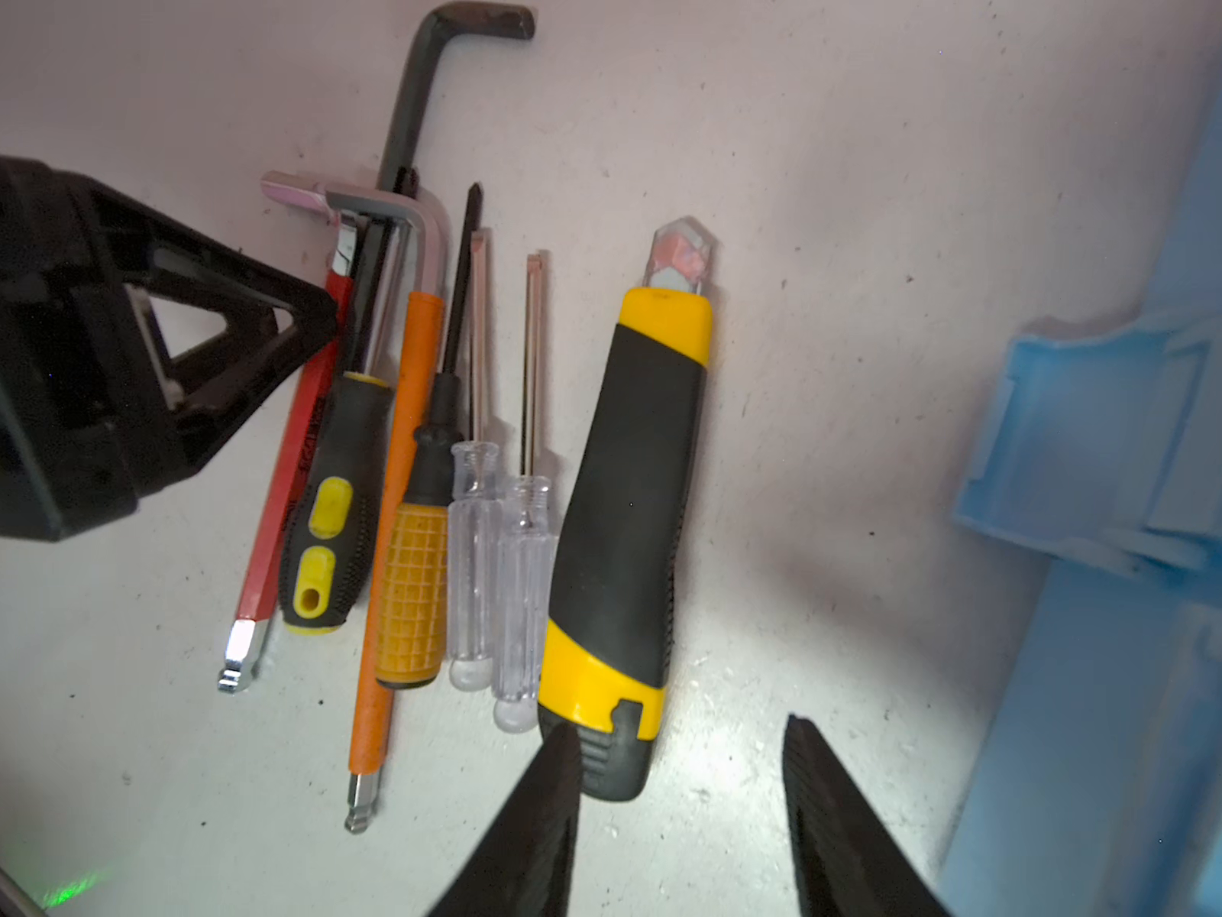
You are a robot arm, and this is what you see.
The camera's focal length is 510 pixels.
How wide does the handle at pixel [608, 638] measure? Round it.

0.03 metres

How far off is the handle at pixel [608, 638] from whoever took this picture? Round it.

0.15 metres

